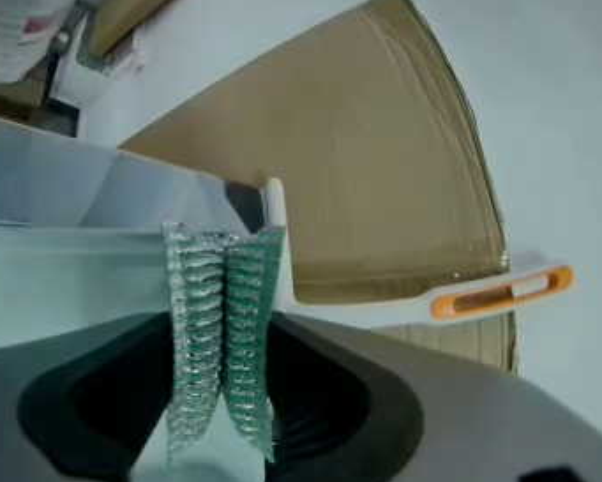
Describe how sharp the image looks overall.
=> Soft and somewhat blurry
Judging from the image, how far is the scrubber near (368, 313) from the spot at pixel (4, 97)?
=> 96.5 centimetres
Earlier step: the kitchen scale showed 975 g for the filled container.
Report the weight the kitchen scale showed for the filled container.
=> 975 g
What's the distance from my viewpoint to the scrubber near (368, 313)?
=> 21.1 centimetres
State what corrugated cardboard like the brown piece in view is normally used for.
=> Packaging and making boxes
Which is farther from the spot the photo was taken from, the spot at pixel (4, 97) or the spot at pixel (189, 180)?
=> the spot at pixel (4, 97)
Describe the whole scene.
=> A gripper with green, ridged, translucent fingers is in the foreground, near a white tool whose handle has an orange-trimmed end. Behind it, a piece of brown cardboard lies on a pale surface. Some partly visible items are in the upper left corner.
